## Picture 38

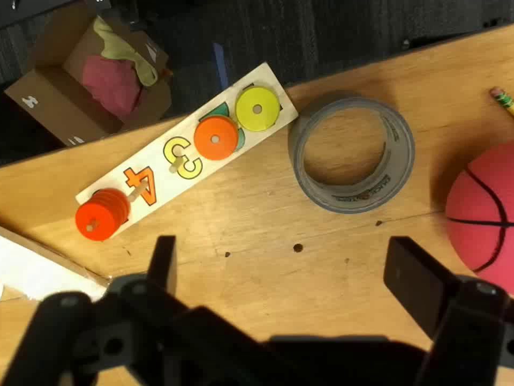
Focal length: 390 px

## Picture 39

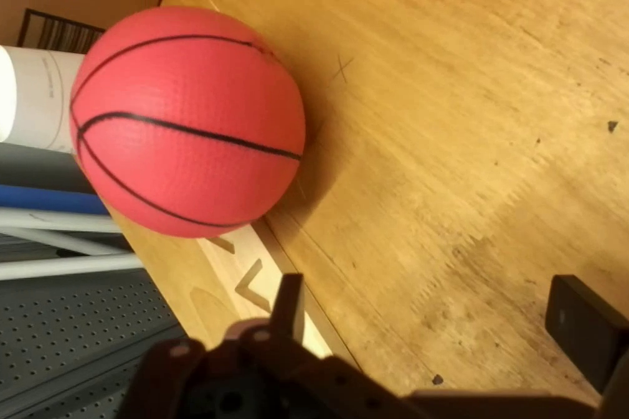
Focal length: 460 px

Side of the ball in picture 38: right.
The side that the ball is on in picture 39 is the left.
